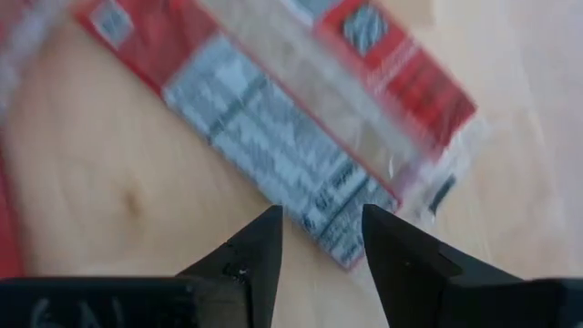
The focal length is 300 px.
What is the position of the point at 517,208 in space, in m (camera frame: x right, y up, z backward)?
(0.113, -0.022, -0.147)

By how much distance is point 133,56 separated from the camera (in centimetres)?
11.9

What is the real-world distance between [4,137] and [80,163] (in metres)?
0.03

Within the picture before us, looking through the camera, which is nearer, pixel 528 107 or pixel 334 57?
pixel 334 57

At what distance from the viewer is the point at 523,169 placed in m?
0.15

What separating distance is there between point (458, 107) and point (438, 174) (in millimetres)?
34

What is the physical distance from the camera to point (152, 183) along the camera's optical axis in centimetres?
12.7

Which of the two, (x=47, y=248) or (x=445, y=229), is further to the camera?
(x=445, y=229)

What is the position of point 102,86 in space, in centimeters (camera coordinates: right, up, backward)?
(-8.3, 3.5, -12.7)

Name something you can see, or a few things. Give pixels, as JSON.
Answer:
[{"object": "clear crinkled wrapper", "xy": [301, 137]}]

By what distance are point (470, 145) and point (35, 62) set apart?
203mm

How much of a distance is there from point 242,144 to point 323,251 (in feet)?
0.20

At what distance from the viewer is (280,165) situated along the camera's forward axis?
0.12m

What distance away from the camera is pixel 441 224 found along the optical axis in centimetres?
14.1

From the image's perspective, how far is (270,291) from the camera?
0.08m

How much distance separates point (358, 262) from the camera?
132 millimetres

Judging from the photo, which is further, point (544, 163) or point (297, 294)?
point (544, 163)

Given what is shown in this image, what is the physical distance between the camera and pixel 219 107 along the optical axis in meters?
0.12
